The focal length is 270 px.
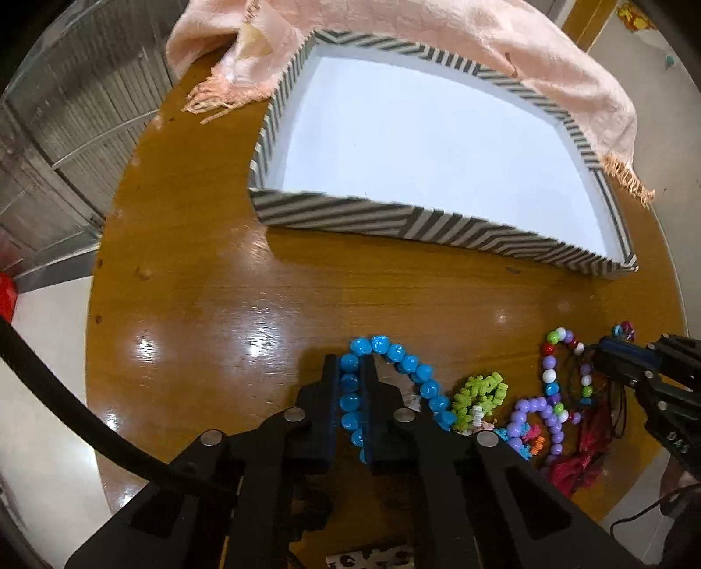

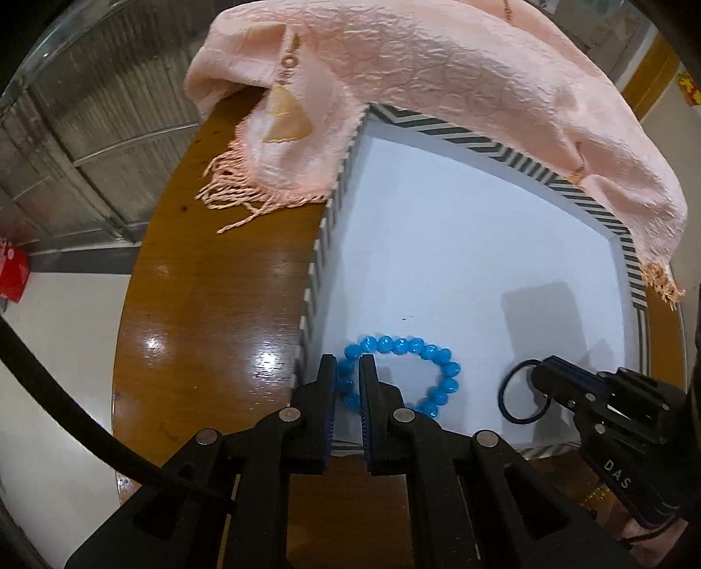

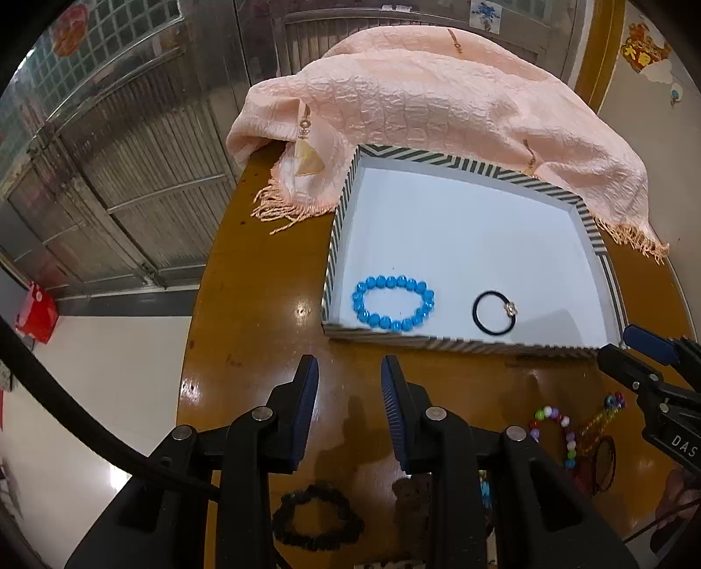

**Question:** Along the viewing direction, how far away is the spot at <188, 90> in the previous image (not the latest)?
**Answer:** The distance from the camera to the spot at <188, 90> in the previous image (not the latest) comes out to 7.5 inches.

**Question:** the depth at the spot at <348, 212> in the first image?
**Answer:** The distance between the lens and the spot at <348, 212> in the first image is 4.9 inches.

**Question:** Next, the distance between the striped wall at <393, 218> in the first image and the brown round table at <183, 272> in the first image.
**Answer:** The distance from the striped wall at <393, 218> in the first image to the brown round table at <183, 272> in the first image is 4.8 inches.

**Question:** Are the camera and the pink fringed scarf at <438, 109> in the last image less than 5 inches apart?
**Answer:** no

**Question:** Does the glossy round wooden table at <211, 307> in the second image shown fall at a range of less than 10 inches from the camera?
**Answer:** yes

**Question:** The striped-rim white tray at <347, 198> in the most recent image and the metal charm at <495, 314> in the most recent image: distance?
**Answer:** As the crow flies, the striped-rim white tray at <347, 198> in the most recent image to the metal charm at <495, 314> in the most recent image is 7.1 inches.

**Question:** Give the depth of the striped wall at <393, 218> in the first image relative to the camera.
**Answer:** The camera depth at the striped wall at <393, 218> in the first image is 5.0 inches.

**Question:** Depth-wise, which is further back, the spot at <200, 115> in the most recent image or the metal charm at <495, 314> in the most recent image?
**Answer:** Comparing the spot at <200, 115> in the most recent image with the metal charm at <495, 314> in the most recent image, the object at greater depth is the spot at <200, 115> in the most recent image.

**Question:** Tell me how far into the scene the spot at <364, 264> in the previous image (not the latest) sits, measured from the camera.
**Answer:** The camera depth at the spot at <364, 264> in the previous image (not the latest) is 6.5 inches.

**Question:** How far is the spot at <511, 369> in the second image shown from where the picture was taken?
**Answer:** The distance from the camera to the spot at <511, 369> in the second image shown is 6.1 inches.

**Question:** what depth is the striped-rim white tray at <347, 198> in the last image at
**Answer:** The picture puts the striped-rim white tray at <347, 198> in the last image at a depth of 10.0 inches.

